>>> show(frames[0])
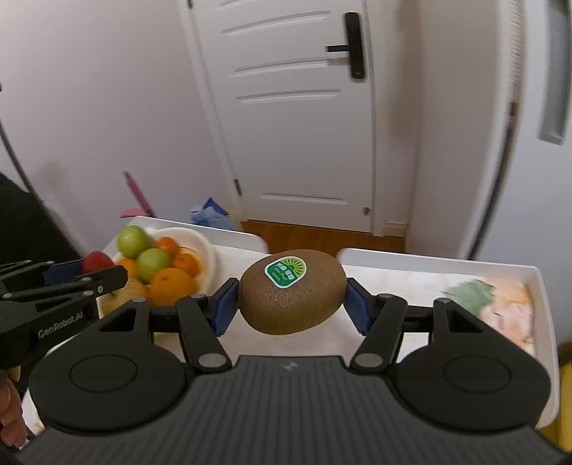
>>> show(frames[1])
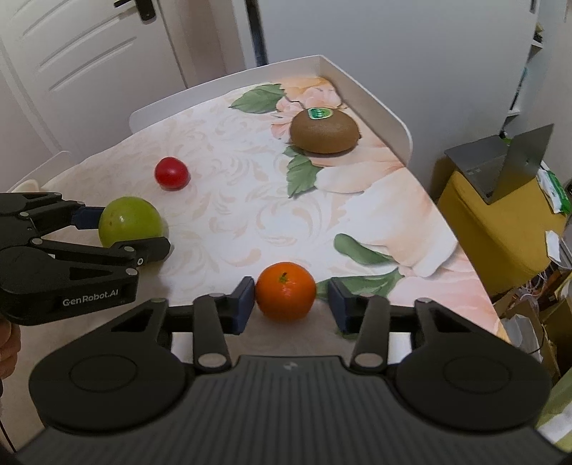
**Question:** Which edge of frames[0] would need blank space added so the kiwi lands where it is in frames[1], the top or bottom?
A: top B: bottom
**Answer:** B

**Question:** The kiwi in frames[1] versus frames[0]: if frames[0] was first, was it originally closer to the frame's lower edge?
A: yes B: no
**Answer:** A

